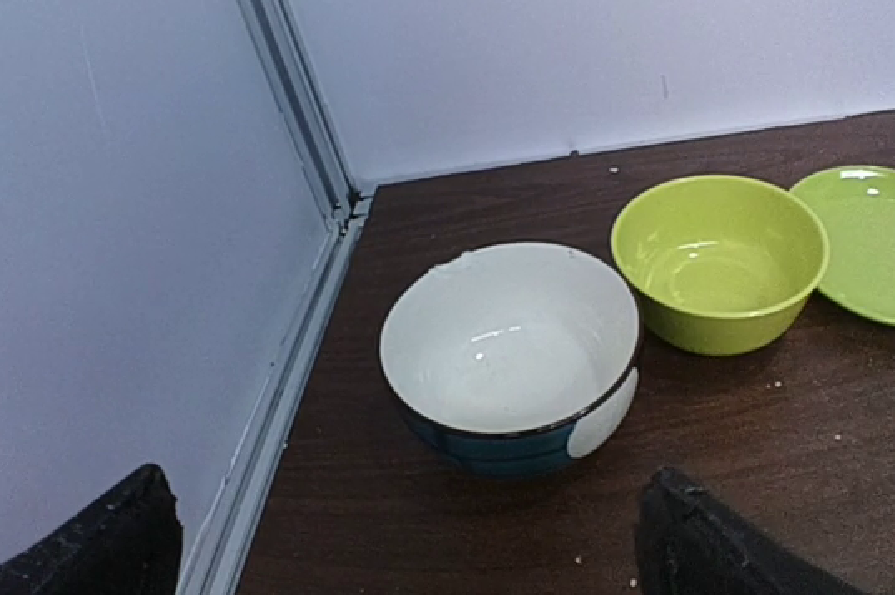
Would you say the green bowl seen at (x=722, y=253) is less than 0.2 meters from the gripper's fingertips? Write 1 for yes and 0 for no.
0
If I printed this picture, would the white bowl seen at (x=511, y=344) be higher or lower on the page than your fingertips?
Higher.
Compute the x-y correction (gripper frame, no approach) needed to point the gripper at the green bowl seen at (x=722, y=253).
0.181 meters right; 0.050 meters down.
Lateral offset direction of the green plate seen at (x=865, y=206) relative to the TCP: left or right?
Right.
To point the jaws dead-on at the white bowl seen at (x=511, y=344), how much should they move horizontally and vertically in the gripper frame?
0.052 meters right; 0.082 meters down.
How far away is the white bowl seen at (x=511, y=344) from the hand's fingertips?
~0.183 meters.
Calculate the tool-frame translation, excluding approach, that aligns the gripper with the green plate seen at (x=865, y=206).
0.303 meters right; 0.024 meters down.
